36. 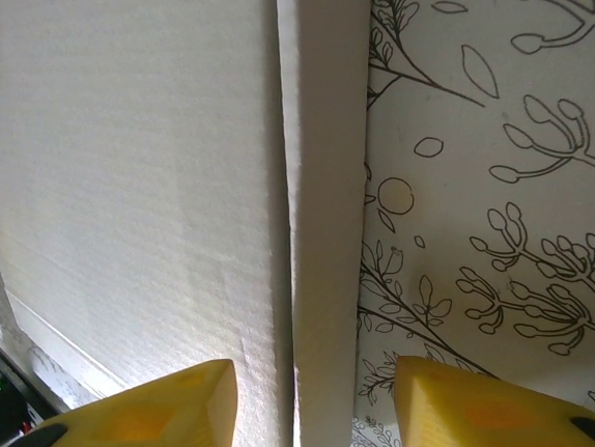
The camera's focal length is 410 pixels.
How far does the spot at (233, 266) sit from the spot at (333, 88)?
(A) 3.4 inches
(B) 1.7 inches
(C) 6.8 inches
B
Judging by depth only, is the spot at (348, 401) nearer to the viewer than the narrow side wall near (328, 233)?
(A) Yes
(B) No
B
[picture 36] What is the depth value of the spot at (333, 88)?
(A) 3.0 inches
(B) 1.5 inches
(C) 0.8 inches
A
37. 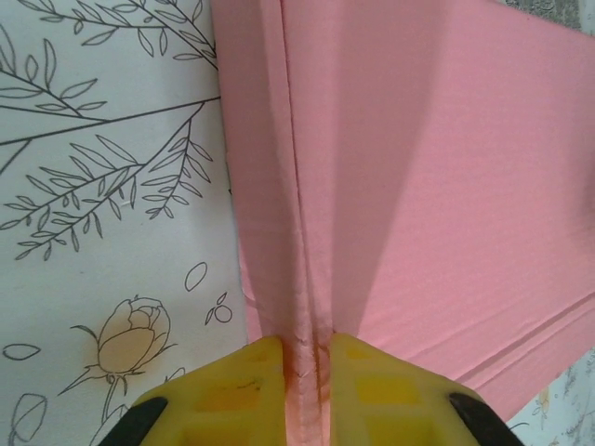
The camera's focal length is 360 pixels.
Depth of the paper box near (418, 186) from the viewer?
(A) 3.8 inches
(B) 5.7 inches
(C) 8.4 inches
B
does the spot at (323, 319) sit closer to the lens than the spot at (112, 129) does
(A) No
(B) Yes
A
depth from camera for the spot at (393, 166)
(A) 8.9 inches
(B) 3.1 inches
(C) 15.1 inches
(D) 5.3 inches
D
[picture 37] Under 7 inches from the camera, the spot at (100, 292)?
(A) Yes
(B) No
A
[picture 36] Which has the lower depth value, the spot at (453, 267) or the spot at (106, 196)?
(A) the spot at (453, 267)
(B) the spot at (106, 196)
A
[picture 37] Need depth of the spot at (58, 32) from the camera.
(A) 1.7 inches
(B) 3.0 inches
B
